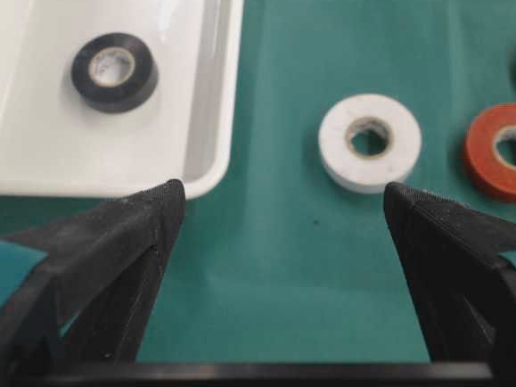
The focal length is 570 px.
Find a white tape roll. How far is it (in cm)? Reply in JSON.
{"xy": [363, 173], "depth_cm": 42.2}
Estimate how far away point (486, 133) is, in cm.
43.1
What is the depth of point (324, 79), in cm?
47.7
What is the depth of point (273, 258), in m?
0.419
